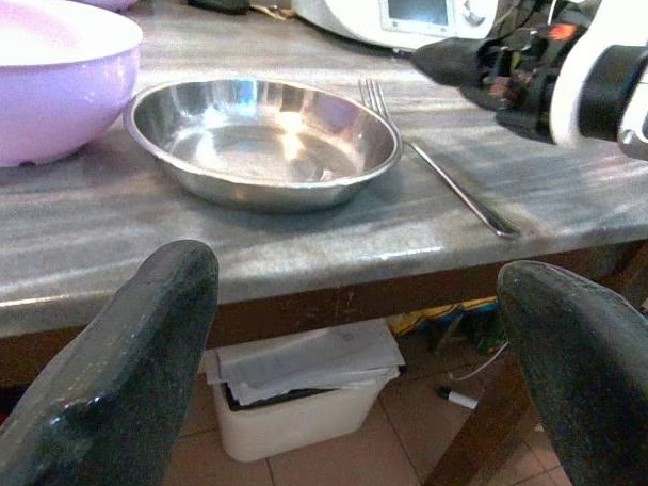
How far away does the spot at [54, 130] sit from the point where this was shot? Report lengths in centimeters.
20.3
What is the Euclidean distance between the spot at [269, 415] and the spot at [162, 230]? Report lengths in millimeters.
639
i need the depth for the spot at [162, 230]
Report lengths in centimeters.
20.7
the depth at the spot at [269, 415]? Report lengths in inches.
30.1
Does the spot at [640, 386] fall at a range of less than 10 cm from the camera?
Yep
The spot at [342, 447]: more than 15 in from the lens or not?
Yep
